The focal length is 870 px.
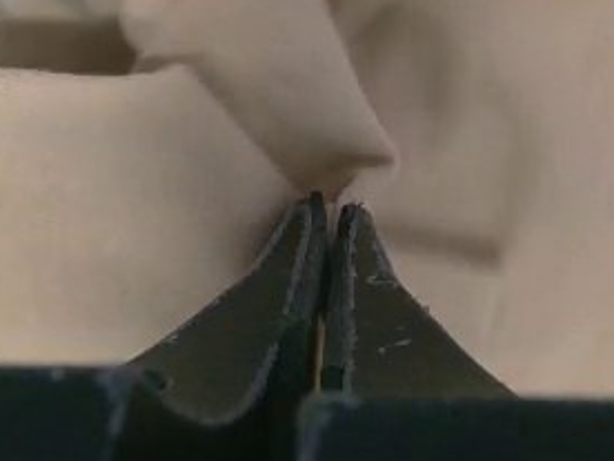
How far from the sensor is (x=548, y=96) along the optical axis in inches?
8.03

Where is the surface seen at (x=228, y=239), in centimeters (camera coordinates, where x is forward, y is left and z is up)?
(19.0, 1.7, -0.1)

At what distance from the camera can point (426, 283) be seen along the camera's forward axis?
0.704 feet

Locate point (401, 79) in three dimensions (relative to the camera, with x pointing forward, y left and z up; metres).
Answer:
(0.196, -0.022, 0.035)

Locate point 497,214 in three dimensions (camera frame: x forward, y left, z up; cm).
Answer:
(21.4, -4.7, 0.4)

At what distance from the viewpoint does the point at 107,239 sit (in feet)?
0.61

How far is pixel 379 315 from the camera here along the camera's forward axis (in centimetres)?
9.8

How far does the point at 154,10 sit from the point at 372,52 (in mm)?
50

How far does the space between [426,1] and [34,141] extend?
0.09m

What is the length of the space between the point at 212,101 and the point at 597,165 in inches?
3.92

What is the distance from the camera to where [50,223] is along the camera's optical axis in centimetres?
18.4

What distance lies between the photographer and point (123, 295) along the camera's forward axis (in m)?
0.19

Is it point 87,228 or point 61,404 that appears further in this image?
point 87,228

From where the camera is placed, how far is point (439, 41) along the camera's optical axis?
0.636ft

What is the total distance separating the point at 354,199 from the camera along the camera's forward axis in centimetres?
19.7

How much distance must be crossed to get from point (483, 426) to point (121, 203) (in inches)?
6.20

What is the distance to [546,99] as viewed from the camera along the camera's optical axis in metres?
0.20

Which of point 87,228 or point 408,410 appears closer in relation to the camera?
point 408,410

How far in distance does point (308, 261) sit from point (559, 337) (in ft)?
0.44

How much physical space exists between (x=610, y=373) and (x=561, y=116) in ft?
0.26
